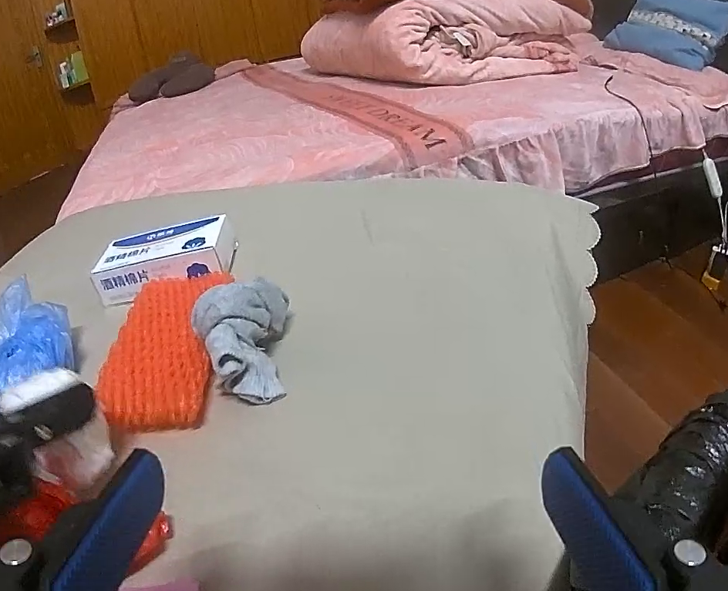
camera range to the spot at pixel column 644, row 65 (inches): 46.1
camera range to the spot at pixel column 79, row 365 (inches): 10.6
camera range to the spot at pixel column 256, row 8 (inches): 105.9
camera range to the spot at pixel column 146, row 476 (inches): 3.7
camera range to the spot at pixel column 648, row 447 (inches): 27.5
camera range to the spot at pixel column 310, row 99 (inches): 41.2
the spot at pixel column 421, row 349 distance to camera (inches): 9.9
d(the spot at pixel column 79, row 365, the spot at pixel column 421, row 349) (inches): 8.7
